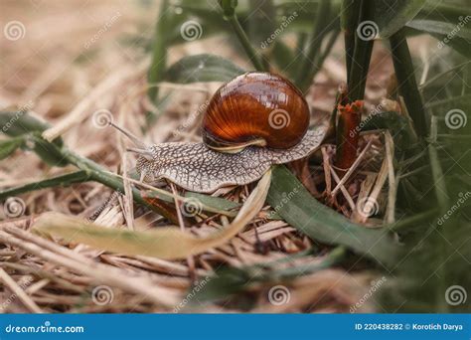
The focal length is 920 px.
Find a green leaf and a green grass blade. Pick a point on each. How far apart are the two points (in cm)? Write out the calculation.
Green leaf: pixel (263, 274), depth ≈ 31.5 cm
Green grass blade: pixel (325, 220), depth ≈ 33.1 cm
Difference across the image ≈ 2.9 cm
Depth difference = 33.1 - 31.5 = 1.6 cm
Straight-line distance = √(difference across the image² + depth difference²) = √(2.9² + 1.6²) = 3.3 cm
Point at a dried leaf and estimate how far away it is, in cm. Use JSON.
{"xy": [154, 238], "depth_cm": 31.9}
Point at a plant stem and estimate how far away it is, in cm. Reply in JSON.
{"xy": [407, 82], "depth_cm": 34.8}
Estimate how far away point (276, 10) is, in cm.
41.4
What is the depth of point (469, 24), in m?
0.346
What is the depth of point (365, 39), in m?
0.339
